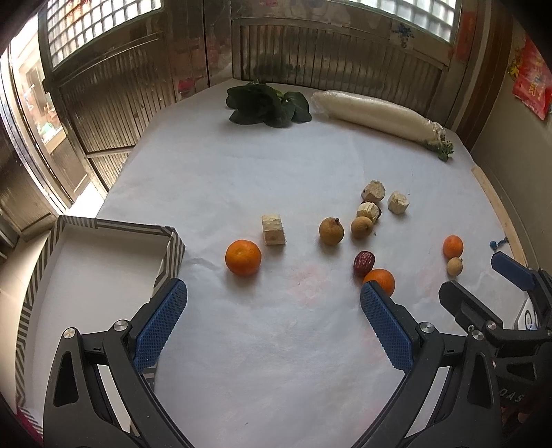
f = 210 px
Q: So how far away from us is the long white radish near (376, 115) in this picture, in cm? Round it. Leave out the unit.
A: 35
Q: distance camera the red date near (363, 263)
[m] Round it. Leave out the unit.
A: 0.20
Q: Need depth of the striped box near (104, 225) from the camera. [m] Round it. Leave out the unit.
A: 0.20
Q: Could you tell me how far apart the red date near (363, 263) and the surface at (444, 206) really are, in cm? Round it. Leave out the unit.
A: 22
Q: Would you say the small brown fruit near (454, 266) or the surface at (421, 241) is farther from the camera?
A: surface at (421, 241)
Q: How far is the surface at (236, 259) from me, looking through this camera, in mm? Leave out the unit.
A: 186
